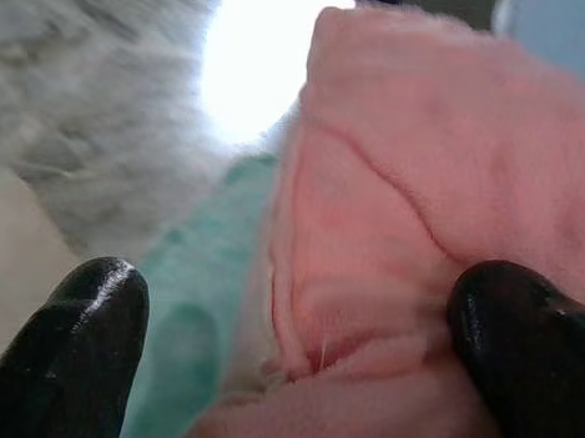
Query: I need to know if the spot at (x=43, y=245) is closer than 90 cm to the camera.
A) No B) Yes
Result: B
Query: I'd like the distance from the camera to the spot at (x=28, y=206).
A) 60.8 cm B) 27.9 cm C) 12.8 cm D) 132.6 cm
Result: A
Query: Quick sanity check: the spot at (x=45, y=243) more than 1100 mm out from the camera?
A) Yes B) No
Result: B
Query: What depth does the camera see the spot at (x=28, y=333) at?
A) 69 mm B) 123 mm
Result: A
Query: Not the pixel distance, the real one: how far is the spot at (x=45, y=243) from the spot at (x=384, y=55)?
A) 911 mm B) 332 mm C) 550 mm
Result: C
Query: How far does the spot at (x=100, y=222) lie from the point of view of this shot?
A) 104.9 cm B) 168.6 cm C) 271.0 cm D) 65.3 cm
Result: D
